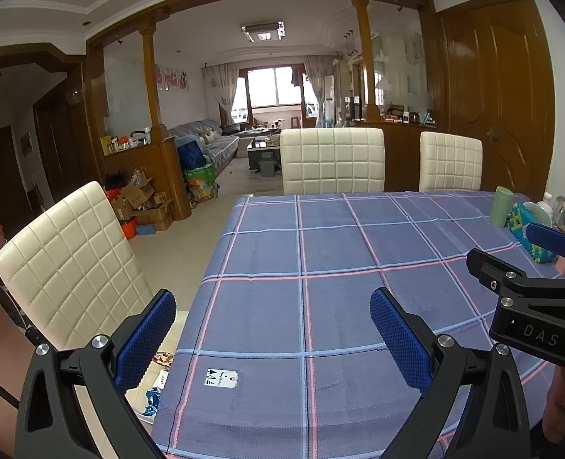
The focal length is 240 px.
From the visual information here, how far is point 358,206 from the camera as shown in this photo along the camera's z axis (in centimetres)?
67.0

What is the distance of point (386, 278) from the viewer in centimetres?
40.6

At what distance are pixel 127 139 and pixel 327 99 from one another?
4746 mm

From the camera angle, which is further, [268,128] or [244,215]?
[268,128]

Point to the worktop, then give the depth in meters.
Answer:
[343,249], 0.498 meters

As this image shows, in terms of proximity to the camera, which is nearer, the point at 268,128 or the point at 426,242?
the point at 426,242

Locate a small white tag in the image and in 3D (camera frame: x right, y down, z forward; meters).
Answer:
(222, 378), at (-0.077, 0.196, 0.263)

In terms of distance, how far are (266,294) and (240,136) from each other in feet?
16.769

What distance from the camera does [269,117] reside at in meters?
5.511

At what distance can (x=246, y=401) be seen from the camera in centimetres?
23.4

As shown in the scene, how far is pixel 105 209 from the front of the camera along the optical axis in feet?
1.704

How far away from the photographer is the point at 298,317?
352mm

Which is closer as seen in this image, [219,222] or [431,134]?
[431,134]

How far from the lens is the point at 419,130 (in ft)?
6.112

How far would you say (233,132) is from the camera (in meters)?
5.467

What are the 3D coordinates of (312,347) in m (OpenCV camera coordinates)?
(0.043, 0.164, 0.302)

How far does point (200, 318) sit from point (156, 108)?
228.0 cm

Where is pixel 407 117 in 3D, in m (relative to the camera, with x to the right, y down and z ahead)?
(1.250, -1.098, 1.936)

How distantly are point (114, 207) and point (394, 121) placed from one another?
2.853 m
